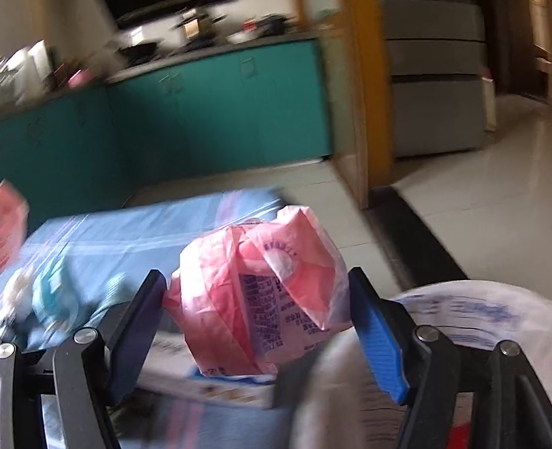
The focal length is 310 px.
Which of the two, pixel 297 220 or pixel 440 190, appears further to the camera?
pixel 440 190

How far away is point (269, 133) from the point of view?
1743 mm

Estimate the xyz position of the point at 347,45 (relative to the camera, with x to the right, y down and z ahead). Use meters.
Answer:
(0.291, -0.688, 1.032)

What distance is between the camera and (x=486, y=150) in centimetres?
167.2

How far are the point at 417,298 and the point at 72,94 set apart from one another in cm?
161.7

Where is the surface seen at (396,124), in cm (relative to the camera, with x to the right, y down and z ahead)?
(68.0, -54.3, 156.6)

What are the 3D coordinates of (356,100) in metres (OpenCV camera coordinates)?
(0.327, -0.485, 1.124)

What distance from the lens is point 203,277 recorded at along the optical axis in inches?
3.97

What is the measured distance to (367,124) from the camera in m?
1.268

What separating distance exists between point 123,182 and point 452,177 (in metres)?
1.900

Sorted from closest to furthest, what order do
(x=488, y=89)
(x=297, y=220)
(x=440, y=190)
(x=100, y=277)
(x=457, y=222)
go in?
(x=297, y=220), (x=100, y=277), (x=457, y=222), (x=440, y=190), (x=488, y=89)

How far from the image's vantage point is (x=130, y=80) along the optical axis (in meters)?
1.511

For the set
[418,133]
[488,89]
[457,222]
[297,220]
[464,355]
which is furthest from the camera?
[488,89]

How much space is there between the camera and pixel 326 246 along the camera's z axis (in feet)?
0.319

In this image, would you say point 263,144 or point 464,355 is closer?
point 464,355

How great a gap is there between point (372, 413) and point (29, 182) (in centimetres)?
126.2

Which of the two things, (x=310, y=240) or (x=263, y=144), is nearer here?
(x=310, y=240)

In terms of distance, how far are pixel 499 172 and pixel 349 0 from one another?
1244mm

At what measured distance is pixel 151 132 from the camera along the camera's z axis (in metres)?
1.682

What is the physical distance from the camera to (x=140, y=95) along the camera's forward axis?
5.131 feet

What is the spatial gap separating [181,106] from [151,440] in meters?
1.734

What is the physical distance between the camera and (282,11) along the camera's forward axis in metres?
1.779

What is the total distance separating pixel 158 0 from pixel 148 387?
2.256m
